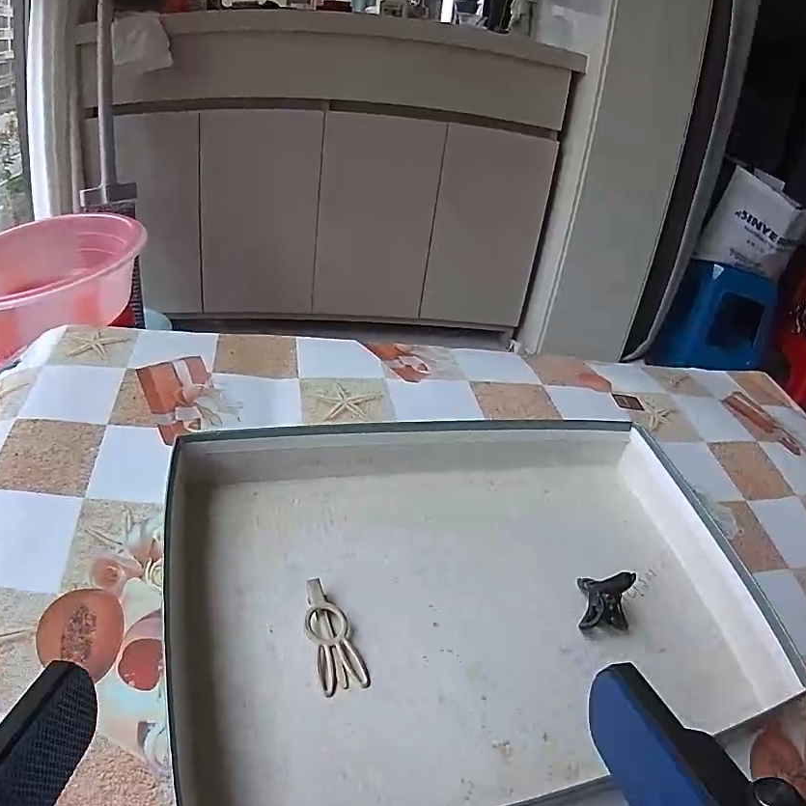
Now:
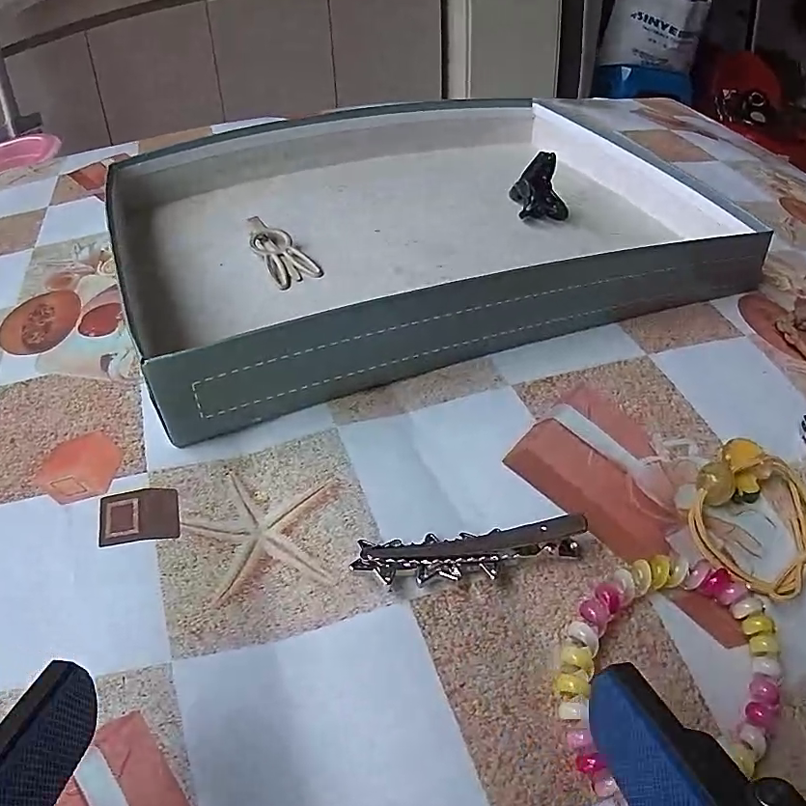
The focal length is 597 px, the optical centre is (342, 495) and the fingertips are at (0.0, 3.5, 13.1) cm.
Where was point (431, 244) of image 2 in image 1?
[482, 661]
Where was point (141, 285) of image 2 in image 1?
[189, 663]
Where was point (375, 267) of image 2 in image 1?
[421, 689]
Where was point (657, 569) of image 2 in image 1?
out of view
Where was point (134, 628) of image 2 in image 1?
out of view
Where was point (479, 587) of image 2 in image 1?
out of view
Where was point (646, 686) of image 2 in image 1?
out of view
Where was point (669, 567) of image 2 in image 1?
out of view
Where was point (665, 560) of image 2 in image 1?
out of view
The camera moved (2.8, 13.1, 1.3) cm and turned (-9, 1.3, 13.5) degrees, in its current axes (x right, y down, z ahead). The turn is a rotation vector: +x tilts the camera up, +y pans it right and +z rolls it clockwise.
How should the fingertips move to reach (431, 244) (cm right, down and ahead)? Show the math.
In image 1: (482, 661)
Lens distortion: too large to triangulate
Depth by eye ≈ 25.5 cm
Right of the camera ≈ 4.1 cm
Down from the camera ≈ -11.5 cm
Offset = (right, down, depth) − fingertips = (4.1, -11.5, 25.5) − (0.0, 3.5, 13.1) = (4.1, -15.0, 12.4) cm
Between the fingers? no
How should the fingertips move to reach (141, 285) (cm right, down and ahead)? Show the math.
In image 1: (189, 663)
Lens distortion: too large to triangulate
Depth by eye ≈ 24.8 cm
Right of the camera ≈ -9.1 cm
Down from the camera ≈ -9.5 cm
Offset = (right, down, depth) − fingertips = (-9.1, -9.5, 24.8) − (0.0, 3.5, 13.1) = (-9.1, -13.0, 11.7) cm
Between the fingers? no
